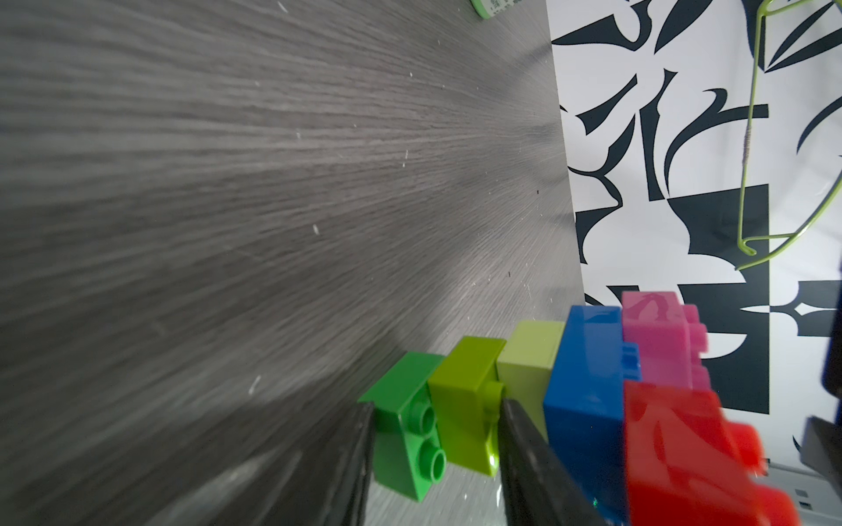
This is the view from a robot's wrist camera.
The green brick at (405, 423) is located 0.02 meters from the end effector's fingertips.
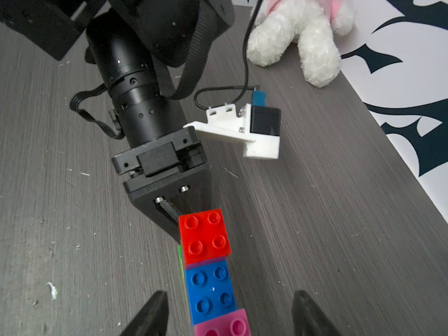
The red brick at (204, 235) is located 0.06 meters from the end effector's fingertips.
